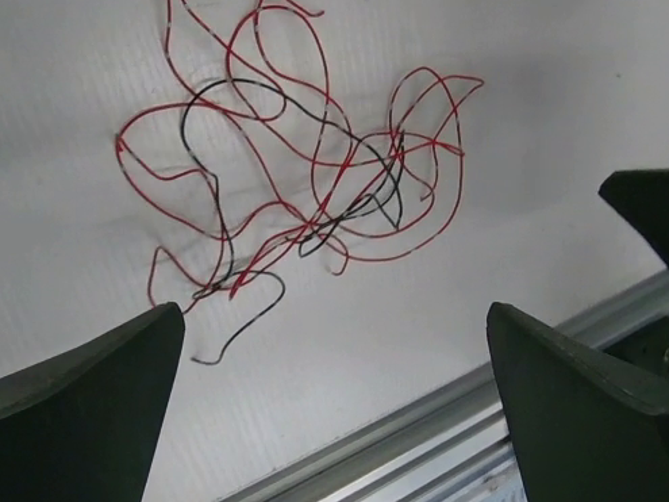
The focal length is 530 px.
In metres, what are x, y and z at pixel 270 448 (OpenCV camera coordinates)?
(-0.039, 0.122, 0.326)

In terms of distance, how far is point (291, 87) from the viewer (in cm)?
27.0

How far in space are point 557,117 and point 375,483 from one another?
286 millimetres

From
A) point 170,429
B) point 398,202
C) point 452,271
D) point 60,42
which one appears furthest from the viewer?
point 452,271

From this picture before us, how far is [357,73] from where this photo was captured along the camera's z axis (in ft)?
0.933

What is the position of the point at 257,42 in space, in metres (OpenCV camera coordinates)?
(-0.037, -0.101, 0.256)

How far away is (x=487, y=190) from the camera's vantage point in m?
0.348

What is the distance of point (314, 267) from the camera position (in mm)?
304

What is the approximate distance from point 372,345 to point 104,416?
25.1 cm

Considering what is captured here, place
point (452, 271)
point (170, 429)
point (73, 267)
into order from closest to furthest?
point (73, 267), point (170, 429), point (452, 271)

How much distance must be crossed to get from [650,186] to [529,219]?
6.19 inches

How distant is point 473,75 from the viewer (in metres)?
0.318

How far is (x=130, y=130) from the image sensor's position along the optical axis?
242mm

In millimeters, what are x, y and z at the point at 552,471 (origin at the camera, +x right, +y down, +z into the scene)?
(43, 44, 104)

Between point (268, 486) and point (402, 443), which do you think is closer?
point (268, 486)

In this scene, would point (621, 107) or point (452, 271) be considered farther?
point (621, 107)

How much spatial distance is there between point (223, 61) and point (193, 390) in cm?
17.3

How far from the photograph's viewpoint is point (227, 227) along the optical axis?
0.275 metres

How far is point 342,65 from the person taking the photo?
0.916 ft

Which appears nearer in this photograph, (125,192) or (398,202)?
(125,192)

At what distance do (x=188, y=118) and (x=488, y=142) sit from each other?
0.188 meters

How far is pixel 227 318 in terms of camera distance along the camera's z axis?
0.289m

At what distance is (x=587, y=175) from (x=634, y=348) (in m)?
0.181
